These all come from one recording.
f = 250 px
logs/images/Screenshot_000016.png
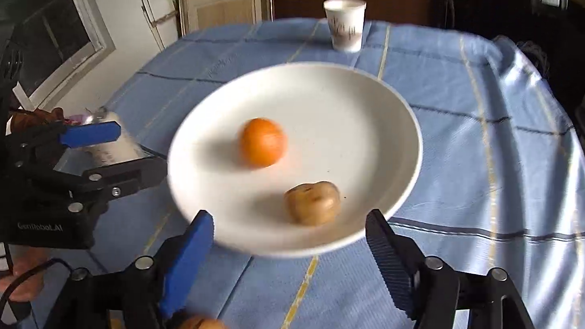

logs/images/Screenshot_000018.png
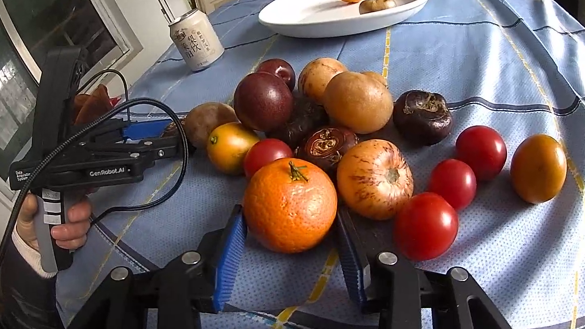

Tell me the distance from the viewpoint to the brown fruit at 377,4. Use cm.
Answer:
23.0 centimeters
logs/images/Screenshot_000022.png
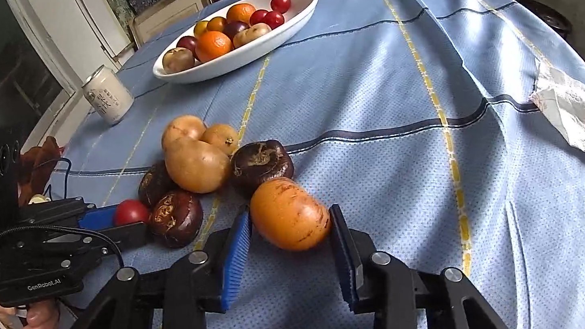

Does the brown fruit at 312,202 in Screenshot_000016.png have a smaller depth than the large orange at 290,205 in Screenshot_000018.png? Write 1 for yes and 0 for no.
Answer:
0
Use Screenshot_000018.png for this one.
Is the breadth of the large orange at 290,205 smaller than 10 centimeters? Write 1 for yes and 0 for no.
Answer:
1
